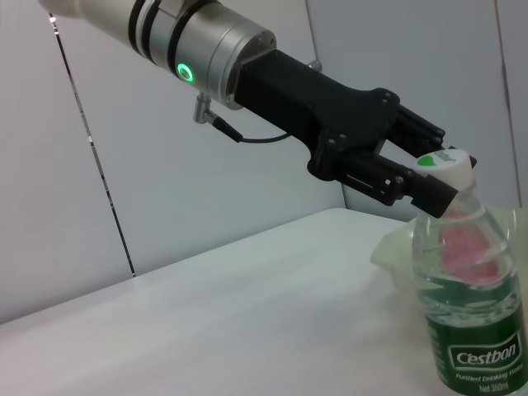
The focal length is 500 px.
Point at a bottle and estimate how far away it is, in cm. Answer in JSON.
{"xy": [466, 276], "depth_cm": 30.3}
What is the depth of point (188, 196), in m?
0.84
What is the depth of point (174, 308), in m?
0.65
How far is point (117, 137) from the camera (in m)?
0.78
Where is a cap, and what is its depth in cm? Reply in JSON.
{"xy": [448, 165], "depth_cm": 29.7}
